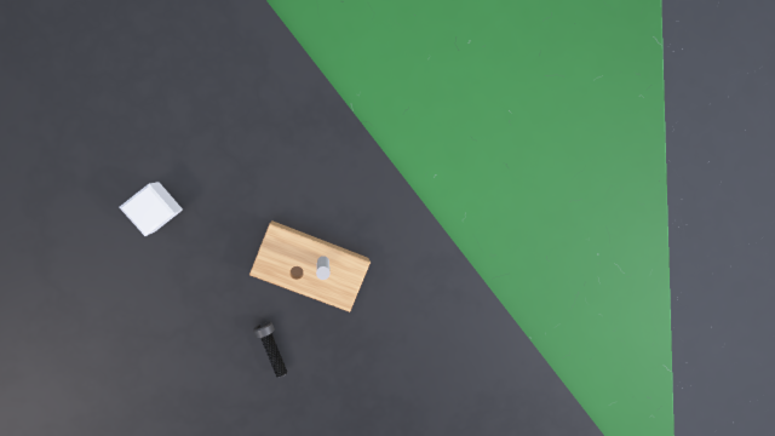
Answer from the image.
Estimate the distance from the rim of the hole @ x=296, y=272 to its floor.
0.8 cm
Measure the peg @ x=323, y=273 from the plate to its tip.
3.1 cm
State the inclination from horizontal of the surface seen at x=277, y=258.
0 deg
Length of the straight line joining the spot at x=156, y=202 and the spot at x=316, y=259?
9.7 cm
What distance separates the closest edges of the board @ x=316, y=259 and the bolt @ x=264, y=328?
2.6 cm
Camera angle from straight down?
10 deg
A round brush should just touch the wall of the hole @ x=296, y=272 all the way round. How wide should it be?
0.8 cm
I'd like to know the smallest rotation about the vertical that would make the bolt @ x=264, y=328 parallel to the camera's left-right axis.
71 deg
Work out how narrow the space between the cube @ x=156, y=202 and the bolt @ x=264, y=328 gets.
8.4 cm
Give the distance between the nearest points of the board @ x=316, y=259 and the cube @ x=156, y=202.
5.2 cm
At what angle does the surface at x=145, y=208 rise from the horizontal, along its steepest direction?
0 deg
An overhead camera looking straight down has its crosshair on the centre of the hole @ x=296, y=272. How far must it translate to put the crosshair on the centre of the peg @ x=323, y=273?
1.7 cm
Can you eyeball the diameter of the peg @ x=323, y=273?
0.8 cm
